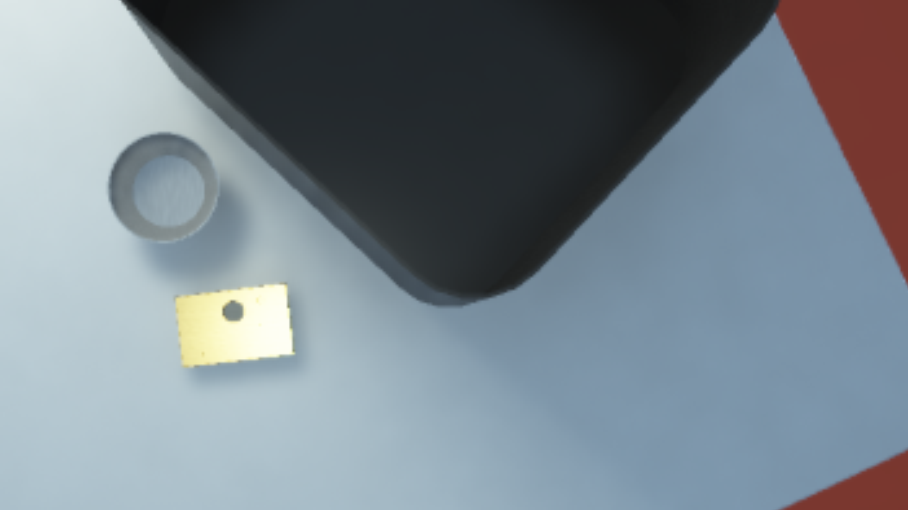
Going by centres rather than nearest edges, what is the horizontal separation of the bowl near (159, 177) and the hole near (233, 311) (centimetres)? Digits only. 11.6
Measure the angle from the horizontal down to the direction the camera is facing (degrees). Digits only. 85
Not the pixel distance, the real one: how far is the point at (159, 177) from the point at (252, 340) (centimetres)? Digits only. 15.9
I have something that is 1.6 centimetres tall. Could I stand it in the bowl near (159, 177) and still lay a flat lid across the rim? yes
